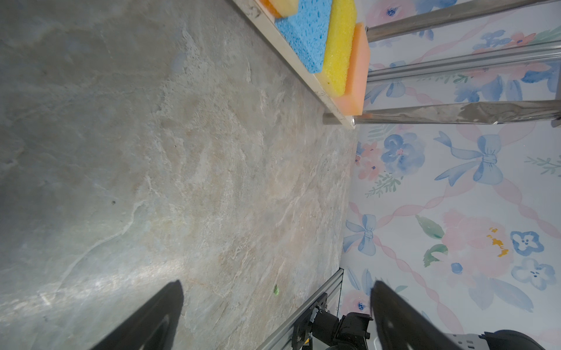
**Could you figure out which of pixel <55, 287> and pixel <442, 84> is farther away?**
pixel <442, 84>

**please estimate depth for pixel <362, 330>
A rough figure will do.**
~0.43 meters

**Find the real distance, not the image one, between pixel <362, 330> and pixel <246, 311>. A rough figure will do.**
~0.30 meters

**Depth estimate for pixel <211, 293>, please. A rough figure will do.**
~0.23 meters

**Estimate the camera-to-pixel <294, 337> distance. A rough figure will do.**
~0.44 meters

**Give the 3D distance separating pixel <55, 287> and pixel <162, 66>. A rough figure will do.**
~0.16 meters

